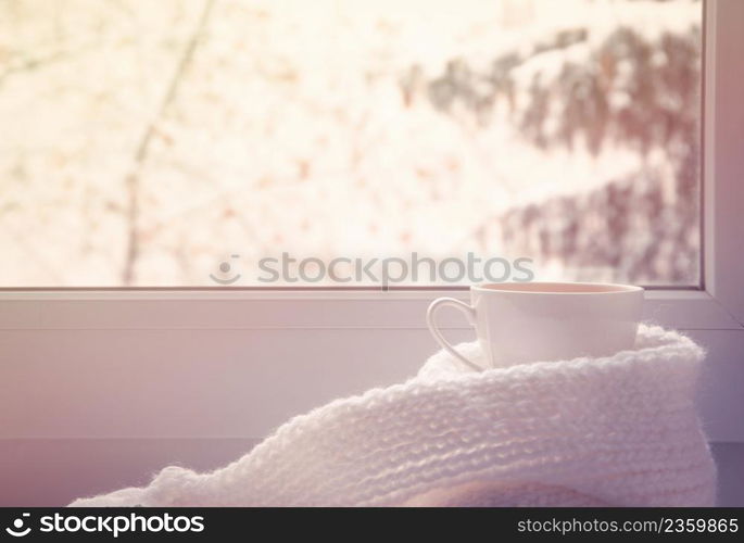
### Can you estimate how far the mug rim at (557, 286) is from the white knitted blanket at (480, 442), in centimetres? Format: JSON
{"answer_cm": 12.5}

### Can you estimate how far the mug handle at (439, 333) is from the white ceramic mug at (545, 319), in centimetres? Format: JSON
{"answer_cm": 8.1}

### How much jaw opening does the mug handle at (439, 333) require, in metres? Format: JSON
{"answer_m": 0.028}

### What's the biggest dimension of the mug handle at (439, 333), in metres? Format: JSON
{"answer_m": 0.048}

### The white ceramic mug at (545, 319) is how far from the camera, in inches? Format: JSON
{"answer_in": 22.6}

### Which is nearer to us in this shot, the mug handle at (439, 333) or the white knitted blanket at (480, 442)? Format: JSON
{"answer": "white knitted blanket"}

